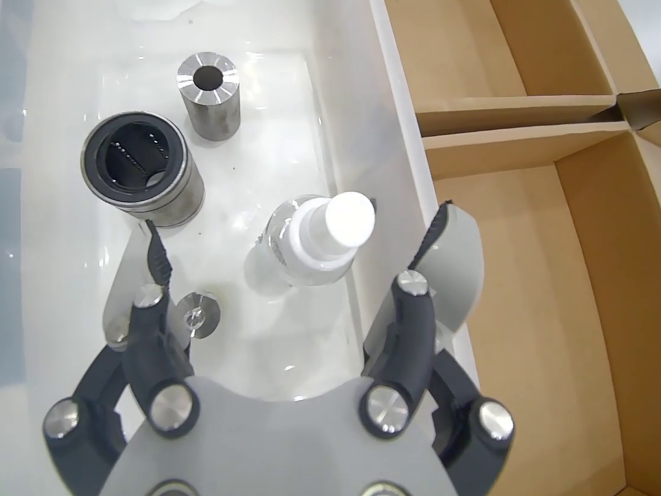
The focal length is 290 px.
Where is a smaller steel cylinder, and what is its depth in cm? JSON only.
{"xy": [208, 79], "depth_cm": 17.7}
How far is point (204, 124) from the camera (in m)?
0.196
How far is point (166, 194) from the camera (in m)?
0.140
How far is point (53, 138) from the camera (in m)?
0.173
